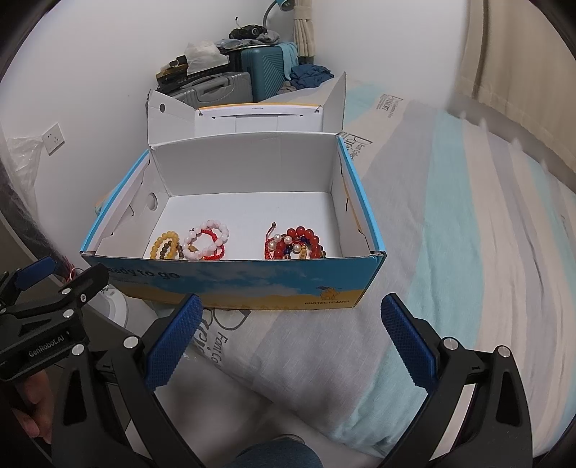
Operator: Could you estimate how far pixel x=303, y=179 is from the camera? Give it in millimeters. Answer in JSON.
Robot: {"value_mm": 382}
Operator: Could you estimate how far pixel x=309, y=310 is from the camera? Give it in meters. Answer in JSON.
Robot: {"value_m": 0.263}
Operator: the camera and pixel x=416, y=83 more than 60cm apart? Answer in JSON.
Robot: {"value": true}
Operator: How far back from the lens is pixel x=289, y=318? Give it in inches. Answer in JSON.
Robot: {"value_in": 10.1}
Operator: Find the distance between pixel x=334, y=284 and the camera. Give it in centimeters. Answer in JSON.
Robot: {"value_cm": 20.9}
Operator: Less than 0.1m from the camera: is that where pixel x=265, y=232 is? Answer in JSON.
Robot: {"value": false}
